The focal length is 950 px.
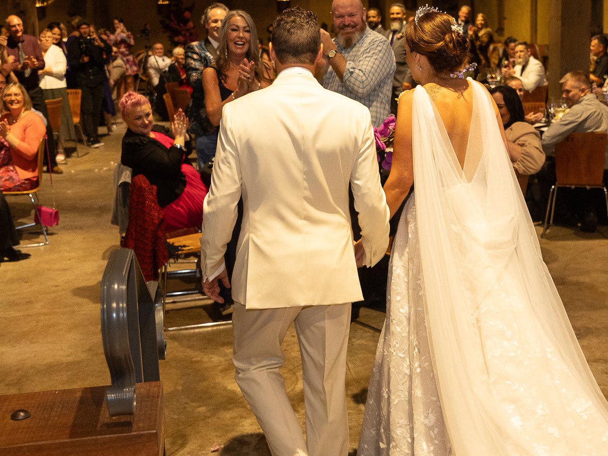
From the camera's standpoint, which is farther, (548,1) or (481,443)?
(548,1)

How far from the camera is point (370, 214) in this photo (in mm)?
2861

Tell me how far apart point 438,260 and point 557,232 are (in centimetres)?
398

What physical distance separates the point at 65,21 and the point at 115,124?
525 centimetres

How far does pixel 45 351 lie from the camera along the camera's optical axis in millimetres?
4691

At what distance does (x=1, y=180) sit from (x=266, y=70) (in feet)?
9.13

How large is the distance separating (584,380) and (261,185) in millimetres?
1159

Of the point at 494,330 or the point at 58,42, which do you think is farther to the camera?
the point at 58,42

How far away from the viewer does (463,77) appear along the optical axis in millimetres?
3121

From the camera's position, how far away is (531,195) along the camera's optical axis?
23.2 ft

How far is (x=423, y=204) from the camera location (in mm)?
2964

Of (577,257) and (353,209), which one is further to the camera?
(577,257)

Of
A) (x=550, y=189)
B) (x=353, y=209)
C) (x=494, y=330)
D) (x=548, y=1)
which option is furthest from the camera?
(x=548, y=1)

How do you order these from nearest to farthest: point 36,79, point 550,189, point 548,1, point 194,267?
point 194,267 → point 550,189 → point 36,79 → point 548,1

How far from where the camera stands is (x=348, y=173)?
2.81 metres

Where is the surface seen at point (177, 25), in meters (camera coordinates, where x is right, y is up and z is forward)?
(-1.25, 2.00, 9.40)

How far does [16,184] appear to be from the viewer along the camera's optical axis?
22.0ft

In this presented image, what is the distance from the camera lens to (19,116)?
689 cm

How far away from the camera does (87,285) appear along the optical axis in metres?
5.80

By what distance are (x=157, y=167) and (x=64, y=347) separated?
98 cm

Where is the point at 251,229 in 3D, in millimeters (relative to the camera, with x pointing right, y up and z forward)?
(-152, -3, 2798)

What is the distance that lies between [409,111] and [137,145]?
6.88 feet

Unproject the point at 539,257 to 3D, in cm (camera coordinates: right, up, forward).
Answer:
(77, -10, 307)
